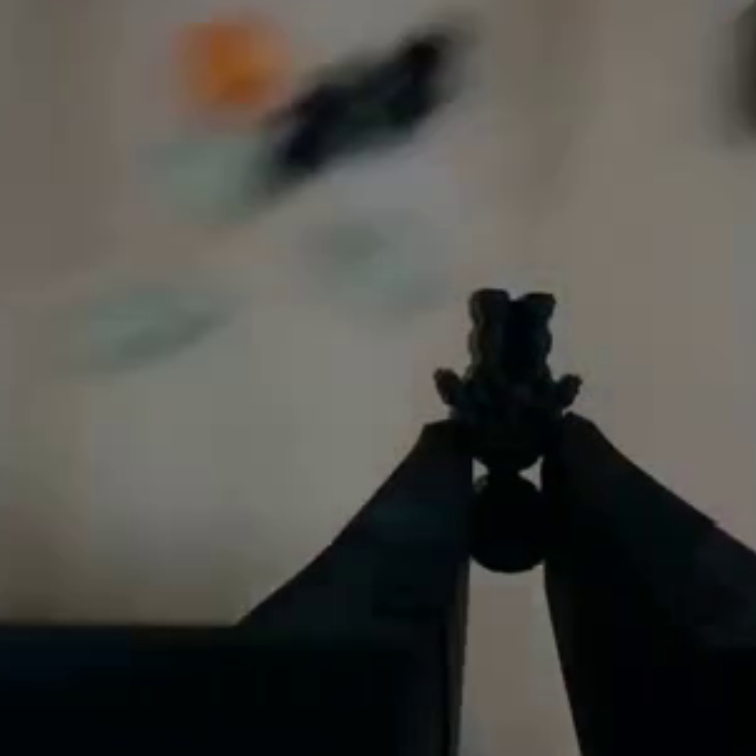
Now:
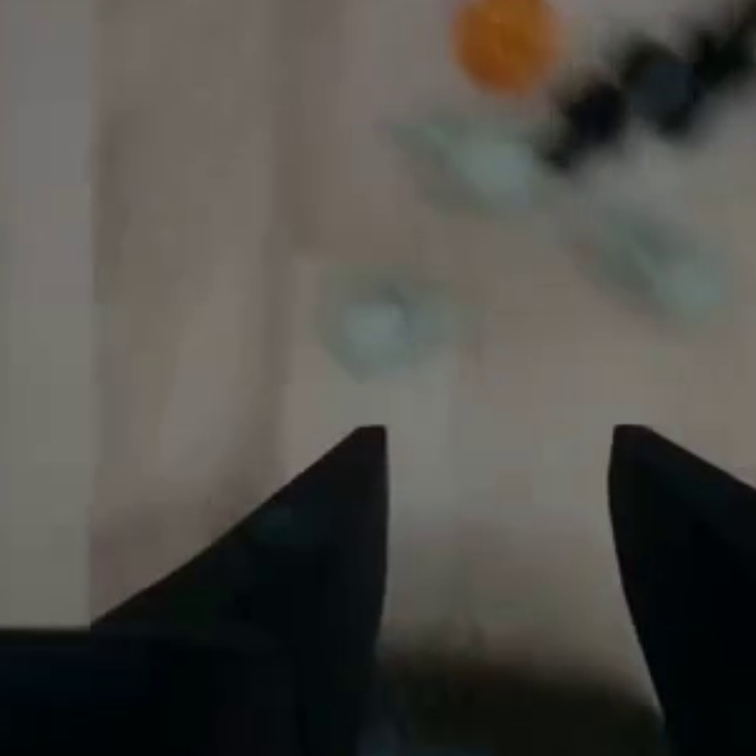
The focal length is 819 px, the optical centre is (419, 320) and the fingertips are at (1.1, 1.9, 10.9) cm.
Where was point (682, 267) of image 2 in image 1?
[403, 258]
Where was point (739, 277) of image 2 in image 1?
[455, 265]
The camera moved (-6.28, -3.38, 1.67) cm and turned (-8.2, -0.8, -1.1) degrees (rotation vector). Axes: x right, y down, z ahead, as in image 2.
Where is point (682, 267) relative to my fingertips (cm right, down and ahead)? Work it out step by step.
Same point in image 1: (403, 258)
Lens distortion: small
Corrected for the turn = (403, 258) rotated by (8.2, 0.8, 1.1) degrees = (417, 138)
Shift in x = 417 - 682 = -265 px
Pixels from centre = 417 - 419 = -2 px
Depth = (focal length · move right - pixels from centre · move ahead) / shift = (819 · (-6.28) - (-2) · 1.67) / (-265) = (-5143.32 - (-3.34)) / (-265) = -5139.98 / (-265) = 19.4 cm
Right of the camera = (x - centre x) · depth / focal length = (682 - 419) · 19.4 / 819 = 6.2 cm
Down from the camera = (y - centre y) · depth / focal length = (267 - 320) · 19.4 / 819 = -1.3 cm
Offset = (right, down, depth) - fingertips = (6.2, -1.3, 19.4) - (1.1, 1.9, 10.9) = (5.1, -3.2, 8.5) cm
If I closed now, would that point be between the fingertips? no
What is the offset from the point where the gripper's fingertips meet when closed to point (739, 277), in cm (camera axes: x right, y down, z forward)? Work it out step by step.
Same point in image 1: (455, 265)
Lens distortion: small
Corrected for the turn = (455, 265) rotated by (8.2, 0.8, 1.1) degrees = (470, 146)
Shift in x = 470 - 739 = -269 px
Pixels from centre = 470 - 419 = 51 px
Depth = (focal length · move right - pixels from centre · move ahead) / shift = (819 · (-6.28) - 51 · 1.67) / (-269) = (-5143.32 - 85.17) / (-269) = -5228.49 / (-269) = 19.4 cm
Right of the camera = (x - centre x) · depth / focal length = (739 - 419) · 19.4 / 819 = 7.6 cm
Down from the camera = (y - centre y) · depth / focal length = (277 - 320) · 19.4 / 819 = -1.0 cm
Offset = (right, down, depth) - fingertips = (7.6, -1.0, 19.4) - (1.1, 1.9, 10.9) = (6.5, -2.9, 8.5) cm
If I closed now, would that point be between the fingertips? no
